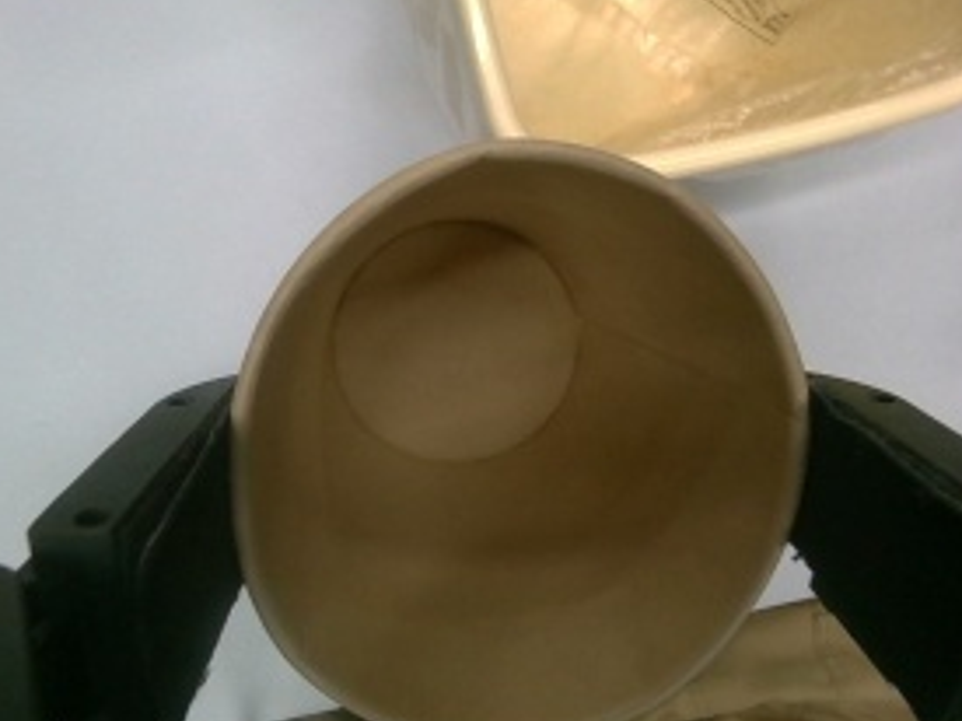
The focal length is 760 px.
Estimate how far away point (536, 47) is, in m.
0.33
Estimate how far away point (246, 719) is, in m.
0.41
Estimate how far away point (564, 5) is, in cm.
32.8
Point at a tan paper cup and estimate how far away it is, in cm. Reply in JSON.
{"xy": [515, 411], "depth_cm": 17.6}
